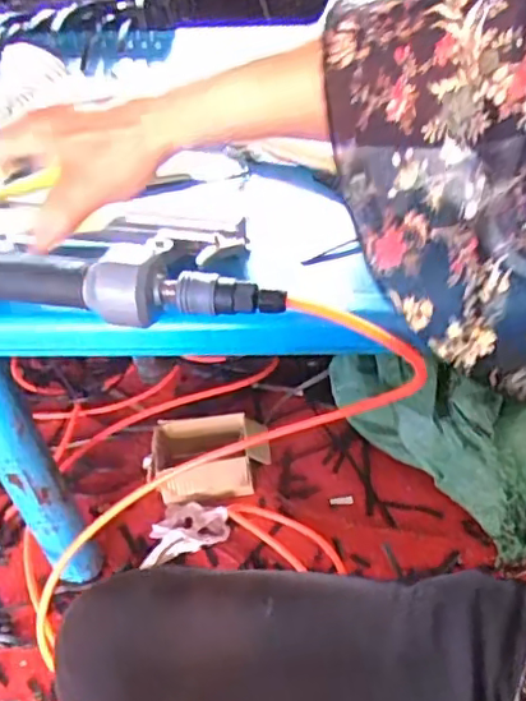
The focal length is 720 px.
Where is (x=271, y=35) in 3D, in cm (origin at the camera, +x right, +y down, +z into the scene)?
(1.2, -42.7, 100.4)

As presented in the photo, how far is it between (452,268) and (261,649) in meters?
0.224

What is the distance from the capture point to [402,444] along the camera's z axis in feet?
3.298

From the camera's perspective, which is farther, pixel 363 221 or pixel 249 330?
pixel 249 330

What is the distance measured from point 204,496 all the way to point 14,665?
0.316m

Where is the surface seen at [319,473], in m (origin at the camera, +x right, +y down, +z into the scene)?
(0.084, 0.181, 1.046)

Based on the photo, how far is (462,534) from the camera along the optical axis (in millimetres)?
942

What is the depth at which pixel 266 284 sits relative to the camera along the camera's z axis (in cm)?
72.6

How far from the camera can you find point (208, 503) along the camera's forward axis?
101.6 cm

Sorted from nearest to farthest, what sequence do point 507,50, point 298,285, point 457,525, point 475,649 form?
point 507,50, point 475,649, point 298,285, point 457,525

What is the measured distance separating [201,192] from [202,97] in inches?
10.12

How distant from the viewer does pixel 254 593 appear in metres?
0.397

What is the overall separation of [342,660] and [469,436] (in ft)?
1.990

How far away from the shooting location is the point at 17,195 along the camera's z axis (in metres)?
0.440

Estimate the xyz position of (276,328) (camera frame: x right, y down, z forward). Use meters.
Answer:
(0.010, -0.015, 0.523)

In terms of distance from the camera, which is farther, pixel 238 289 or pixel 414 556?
pixel 414 556

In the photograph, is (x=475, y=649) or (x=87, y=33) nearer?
(x=475, y=649)

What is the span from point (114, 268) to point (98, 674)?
0.255m

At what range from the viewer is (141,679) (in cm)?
36.2

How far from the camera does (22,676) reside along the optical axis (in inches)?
33.02

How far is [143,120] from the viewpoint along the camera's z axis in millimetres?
388

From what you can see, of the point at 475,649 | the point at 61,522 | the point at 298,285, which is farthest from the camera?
the point at 61,522

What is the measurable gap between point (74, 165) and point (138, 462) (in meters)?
0.751
